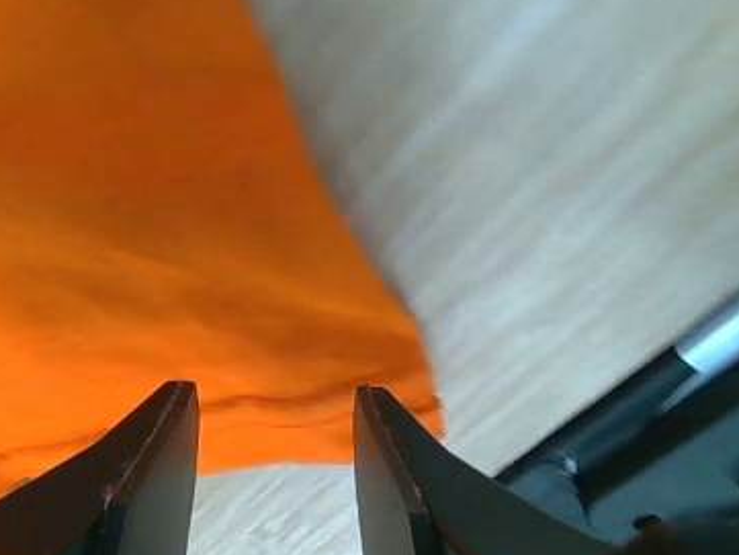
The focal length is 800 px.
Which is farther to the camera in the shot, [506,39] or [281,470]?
[281,470]

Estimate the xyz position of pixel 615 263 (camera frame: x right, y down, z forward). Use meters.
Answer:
(0.045, -0.003, 0.155)

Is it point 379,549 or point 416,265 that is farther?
point 416,265

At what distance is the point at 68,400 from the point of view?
171 mm

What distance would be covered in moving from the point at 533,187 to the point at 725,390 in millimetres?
64

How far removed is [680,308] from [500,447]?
0.164 feet

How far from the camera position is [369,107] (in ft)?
0.44

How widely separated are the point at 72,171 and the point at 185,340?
0.04 metres

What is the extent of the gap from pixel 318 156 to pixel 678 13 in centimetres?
6.0

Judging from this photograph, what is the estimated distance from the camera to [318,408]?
0.563 ft

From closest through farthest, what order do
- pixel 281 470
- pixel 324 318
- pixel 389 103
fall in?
pixel 389 103
pixel 324 318
pixel 281 470

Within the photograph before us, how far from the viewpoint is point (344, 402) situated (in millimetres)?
171

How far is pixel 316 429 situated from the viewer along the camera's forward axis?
17.6 centimetres

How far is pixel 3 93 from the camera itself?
12.9cm

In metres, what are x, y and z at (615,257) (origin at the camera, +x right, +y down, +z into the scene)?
(0.045, -0.004, 0.154)

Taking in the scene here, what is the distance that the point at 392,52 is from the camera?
0.424ft

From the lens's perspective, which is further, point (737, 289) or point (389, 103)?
point (737, 289)

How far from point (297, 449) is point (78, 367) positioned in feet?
0.17

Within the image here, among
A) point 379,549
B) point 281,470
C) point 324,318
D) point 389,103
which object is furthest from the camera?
point 281,470

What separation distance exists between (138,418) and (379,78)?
66mm

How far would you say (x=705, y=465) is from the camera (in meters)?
0.18

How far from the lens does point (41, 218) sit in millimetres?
142

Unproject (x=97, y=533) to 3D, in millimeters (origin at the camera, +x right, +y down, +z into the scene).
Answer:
(-27, 25, 76)
